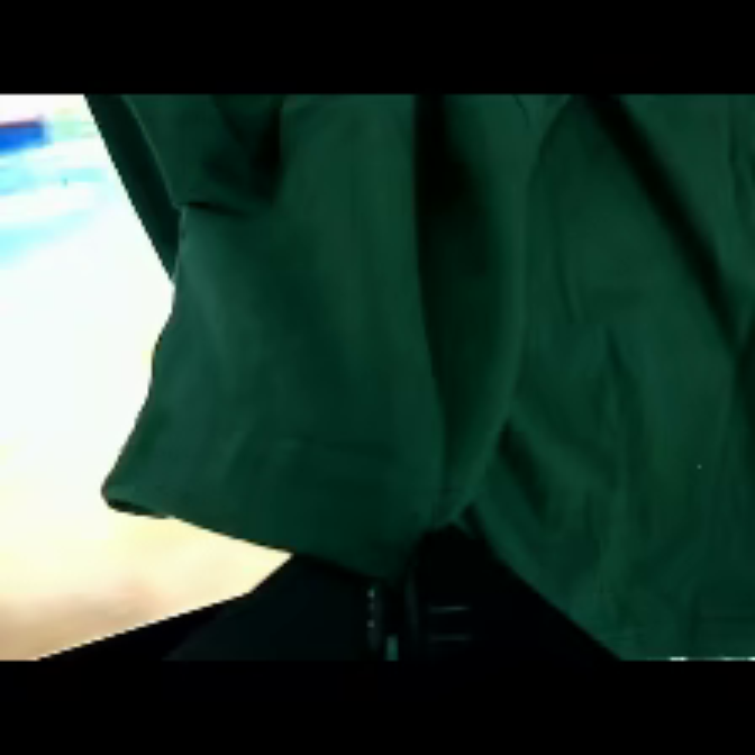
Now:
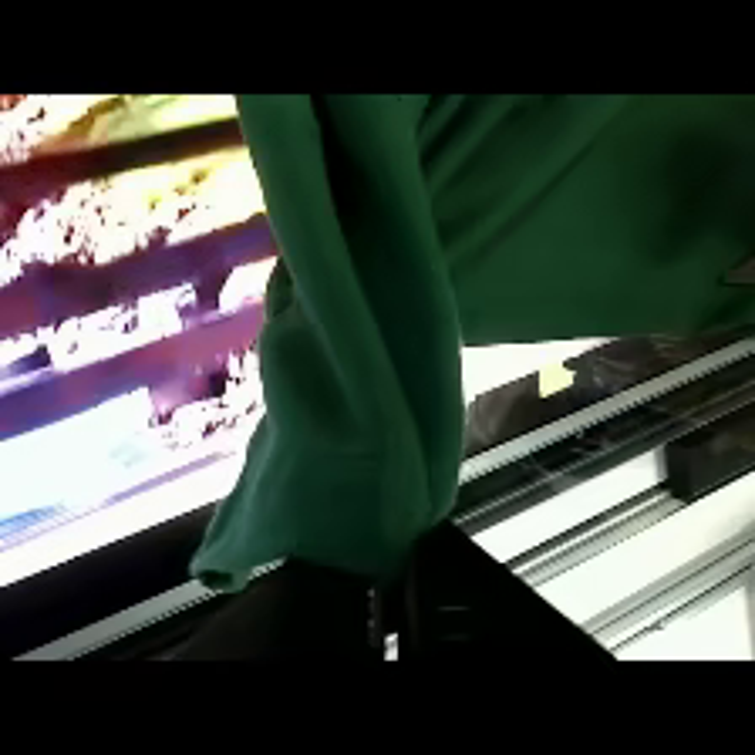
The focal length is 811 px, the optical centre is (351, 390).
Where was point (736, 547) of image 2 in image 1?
out of view
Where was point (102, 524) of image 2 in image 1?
[205, 584]
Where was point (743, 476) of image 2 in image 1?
out of view
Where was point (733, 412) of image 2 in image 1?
out of view
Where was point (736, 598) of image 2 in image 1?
out of view
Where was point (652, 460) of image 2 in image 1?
out of view
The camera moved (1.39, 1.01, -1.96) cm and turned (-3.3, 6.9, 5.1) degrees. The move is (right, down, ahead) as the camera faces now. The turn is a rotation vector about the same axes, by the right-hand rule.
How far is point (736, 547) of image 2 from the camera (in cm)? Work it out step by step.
Same point in image 1: out of view, so can't triangulate
Depth ≈ 54.1 cm
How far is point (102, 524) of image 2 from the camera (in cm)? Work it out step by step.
Same point in image 1: (205, 584)
Lens distortion: small
Corrected for the turn = (205, 584) rotated by (3.3, -6.9, -5.1) degrees = (120, 557)
Shift in y = 557 - 524 = 33 px
Pixels from centre = 557 - 390 = 167 px
Depth = (focal length · move down - pixels from centre · move ahead) / shift = (811 · 1.01 - 167 · (-1.96)) / 33 = (819.11 - (-327.32)) / 33 = 1146.43 / 33 = 34.7 cm
